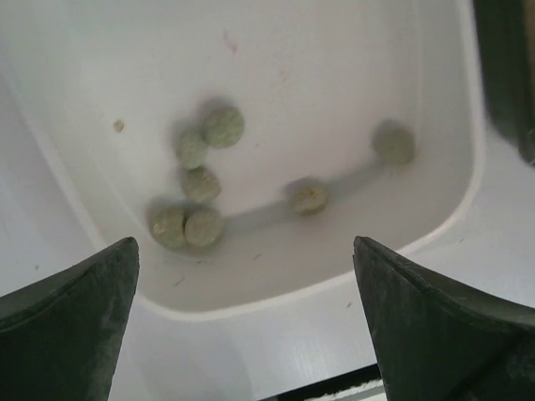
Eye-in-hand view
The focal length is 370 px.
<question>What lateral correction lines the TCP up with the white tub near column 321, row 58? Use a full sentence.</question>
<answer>The left/right displacement of the white tub near column 321, row 58 relative to the tool tip is 6.1 cm to the right.</answer>
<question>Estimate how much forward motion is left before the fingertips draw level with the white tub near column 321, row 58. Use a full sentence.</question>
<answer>The along-axis distance from the fingertips to the white tub near column 321, row 58 works out to 19.7 cm.</answer>
